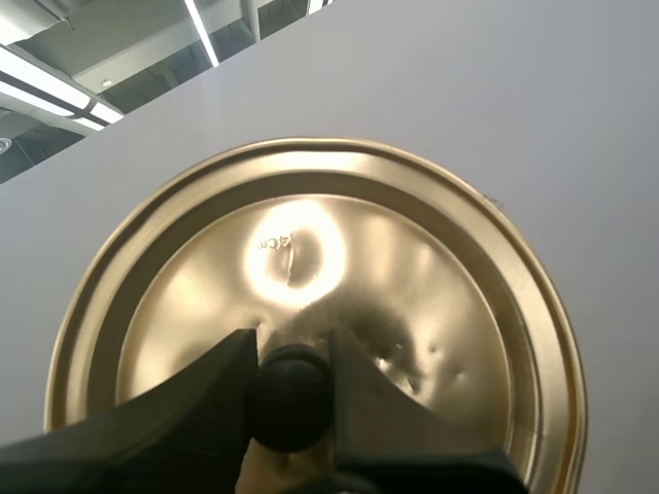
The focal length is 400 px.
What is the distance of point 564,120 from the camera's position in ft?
1.289

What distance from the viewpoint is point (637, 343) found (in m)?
0.402

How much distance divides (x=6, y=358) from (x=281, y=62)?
0.403 meters

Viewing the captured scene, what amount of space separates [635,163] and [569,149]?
6.3 centimetres

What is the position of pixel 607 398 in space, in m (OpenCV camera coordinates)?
(0.276, 0.157, 0.405)

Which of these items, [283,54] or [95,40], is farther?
[95,40]

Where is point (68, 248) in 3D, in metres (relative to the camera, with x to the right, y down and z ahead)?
(-0.268, 0.003, 0.396)

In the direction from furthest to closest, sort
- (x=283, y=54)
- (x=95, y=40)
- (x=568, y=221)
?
(x=95, y=40) → (x=283, y=54) → (x=568, y=221)

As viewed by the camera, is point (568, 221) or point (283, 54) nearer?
point (568, 221)

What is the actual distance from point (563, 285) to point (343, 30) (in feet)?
1.175

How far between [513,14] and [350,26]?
7.13 inches

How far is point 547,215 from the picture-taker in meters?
0.372

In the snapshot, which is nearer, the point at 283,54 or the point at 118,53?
the point at 283,54

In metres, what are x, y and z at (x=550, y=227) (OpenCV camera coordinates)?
(0.200, -0.017, 0.372)

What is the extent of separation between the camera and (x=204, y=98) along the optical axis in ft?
1.429

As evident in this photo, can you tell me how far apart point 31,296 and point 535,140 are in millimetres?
515

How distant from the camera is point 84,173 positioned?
16.48 inches

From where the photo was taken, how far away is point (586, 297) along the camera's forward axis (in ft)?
1.266

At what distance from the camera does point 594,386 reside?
1.292 ft

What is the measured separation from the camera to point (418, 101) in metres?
0.414

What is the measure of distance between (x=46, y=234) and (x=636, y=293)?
59.4 centimetres

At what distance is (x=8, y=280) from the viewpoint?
0.391 metres

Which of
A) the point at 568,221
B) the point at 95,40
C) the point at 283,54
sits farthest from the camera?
the point at 95,40
